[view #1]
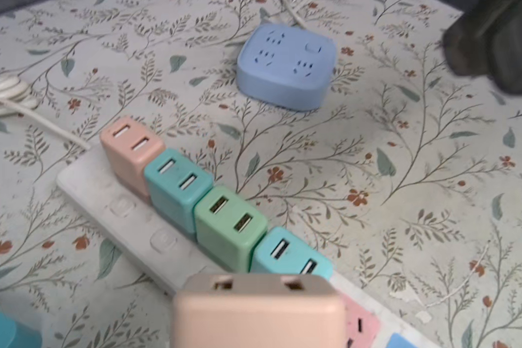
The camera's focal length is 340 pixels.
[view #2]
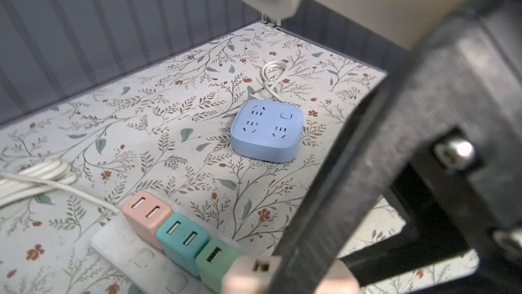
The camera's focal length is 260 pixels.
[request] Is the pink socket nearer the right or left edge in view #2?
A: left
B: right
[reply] A
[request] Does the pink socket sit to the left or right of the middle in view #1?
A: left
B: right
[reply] B
